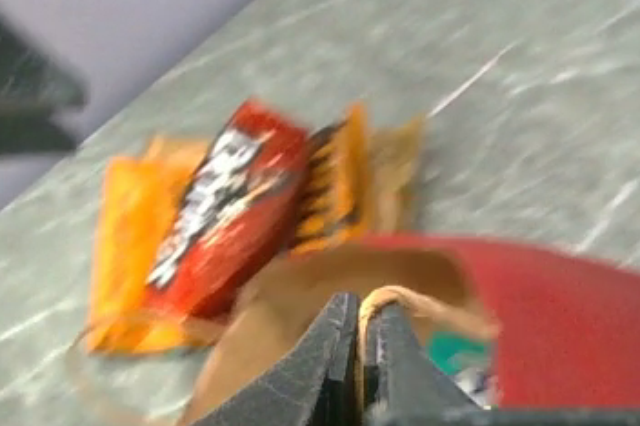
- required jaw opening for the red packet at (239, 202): 8.1 centimeters
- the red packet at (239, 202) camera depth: 51.7 centimeters
